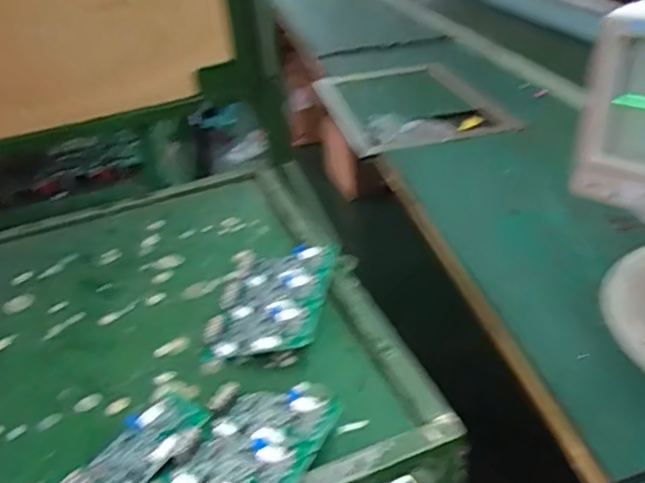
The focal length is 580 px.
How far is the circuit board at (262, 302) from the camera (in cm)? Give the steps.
Endpoints: (203, 360), (336, 248)
Real size ≈ 17.2 cm
Size in pixels = √((336 − 203)² + (360 − 248)²) = 174 px
Distance from the camera = focal length × real size ÷ size in pixels = 580 × 17.2 ÷ 174 = 57.3 cm
